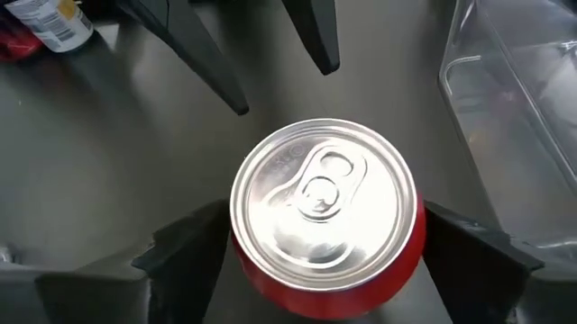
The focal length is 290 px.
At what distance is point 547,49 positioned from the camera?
0.831 ft

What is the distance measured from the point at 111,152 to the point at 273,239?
0.245m

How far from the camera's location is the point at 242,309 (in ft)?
0.611

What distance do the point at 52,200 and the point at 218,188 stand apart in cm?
14.8

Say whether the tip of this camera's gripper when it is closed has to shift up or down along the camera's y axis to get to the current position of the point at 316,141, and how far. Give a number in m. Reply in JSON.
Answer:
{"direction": "up", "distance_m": 0.025}

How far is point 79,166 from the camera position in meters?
0.261

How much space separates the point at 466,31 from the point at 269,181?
289 millimetres

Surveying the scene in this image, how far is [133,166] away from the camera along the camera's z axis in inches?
9.98

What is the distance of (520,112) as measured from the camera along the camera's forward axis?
0.226 meters

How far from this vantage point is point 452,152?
21.9 centimetres

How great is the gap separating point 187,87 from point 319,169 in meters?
0.246

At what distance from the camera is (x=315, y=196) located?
0.084 meters

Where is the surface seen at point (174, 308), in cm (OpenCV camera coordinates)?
(-2.7, 3.4, 6.7)

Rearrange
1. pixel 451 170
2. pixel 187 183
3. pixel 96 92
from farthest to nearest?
pixel 96 92 > pixel 187 183 > pixel 451 170

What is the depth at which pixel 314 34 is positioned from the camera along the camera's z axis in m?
0.113

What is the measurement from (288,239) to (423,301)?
138mm

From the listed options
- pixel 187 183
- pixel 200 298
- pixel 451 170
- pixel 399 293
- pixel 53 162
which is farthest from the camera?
pixel 53 162

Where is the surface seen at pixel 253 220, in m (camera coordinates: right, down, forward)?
(-0.011, 0.016, 0.085)

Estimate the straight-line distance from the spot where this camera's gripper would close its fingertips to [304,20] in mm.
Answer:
76

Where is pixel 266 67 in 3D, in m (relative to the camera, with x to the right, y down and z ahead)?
(-0.026, -0.095, 0.291)

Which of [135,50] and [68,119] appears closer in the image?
[68,119]

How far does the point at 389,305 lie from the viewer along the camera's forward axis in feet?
0.576

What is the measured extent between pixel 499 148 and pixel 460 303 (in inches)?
6.94

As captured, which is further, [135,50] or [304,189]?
[135,50]

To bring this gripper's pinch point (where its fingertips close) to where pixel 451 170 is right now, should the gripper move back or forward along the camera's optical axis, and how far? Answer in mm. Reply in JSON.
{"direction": "forward", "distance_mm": 103}

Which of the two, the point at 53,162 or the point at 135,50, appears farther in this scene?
the point at 135,50

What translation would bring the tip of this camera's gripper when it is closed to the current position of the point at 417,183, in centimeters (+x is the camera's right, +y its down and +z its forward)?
(8.0, -0.4, 10.2)
